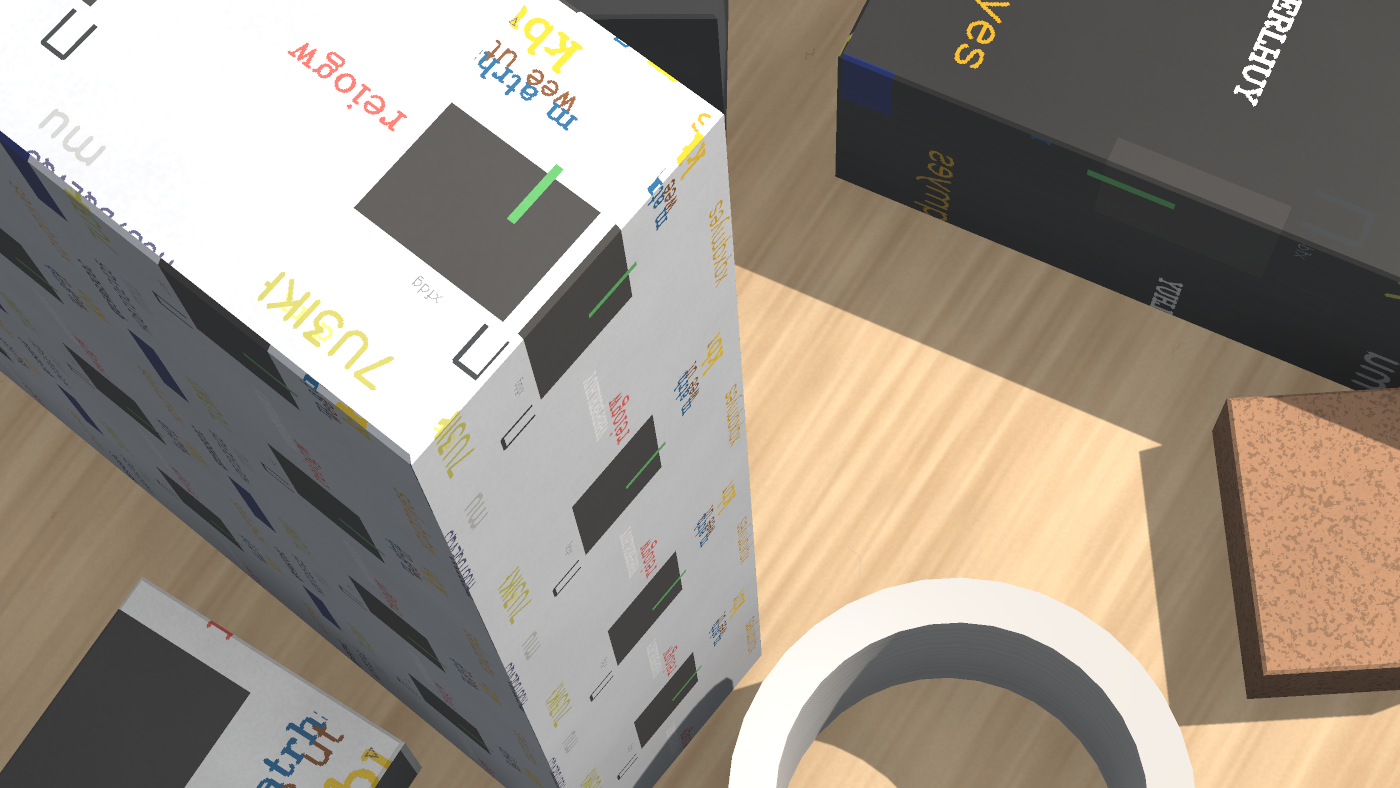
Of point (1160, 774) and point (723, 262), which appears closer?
point (723, 262)

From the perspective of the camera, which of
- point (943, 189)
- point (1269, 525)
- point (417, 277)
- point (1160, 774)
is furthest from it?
point (943, 189)

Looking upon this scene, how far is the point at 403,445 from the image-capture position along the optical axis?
305 millimetres

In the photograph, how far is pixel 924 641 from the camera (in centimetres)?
54.2

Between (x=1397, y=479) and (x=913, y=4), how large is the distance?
0.494 feet

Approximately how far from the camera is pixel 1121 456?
0.590 meters

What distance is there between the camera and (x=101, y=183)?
319 millimetres

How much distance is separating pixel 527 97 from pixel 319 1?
31 millimetres

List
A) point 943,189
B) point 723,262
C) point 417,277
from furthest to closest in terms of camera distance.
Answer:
1. point 943,189
2. point 723,262
3. point 417,277

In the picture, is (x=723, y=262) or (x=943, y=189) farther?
(x=943, y=189)

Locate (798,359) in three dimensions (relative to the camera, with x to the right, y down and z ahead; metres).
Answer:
(0.023, -0.008, 0.602)

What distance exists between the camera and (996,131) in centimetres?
55.7

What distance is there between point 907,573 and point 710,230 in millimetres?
250

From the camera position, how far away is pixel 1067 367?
23.56 inches

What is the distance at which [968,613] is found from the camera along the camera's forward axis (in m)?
0.529

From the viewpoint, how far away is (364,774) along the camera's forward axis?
54.4cm

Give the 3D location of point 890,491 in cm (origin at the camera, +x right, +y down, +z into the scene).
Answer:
(4.4, 2.3, 59.0)

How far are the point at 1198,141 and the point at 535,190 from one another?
26.6 centimetres

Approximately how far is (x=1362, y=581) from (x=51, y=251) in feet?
1.006

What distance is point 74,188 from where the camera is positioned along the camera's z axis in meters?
0.319

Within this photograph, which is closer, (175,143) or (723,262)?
(175,143)

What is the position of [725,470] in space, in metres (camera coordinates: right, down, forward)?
(0.004, 0.013, 0.438)

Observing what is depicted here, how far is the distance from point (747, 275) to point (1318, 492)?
14.4cm
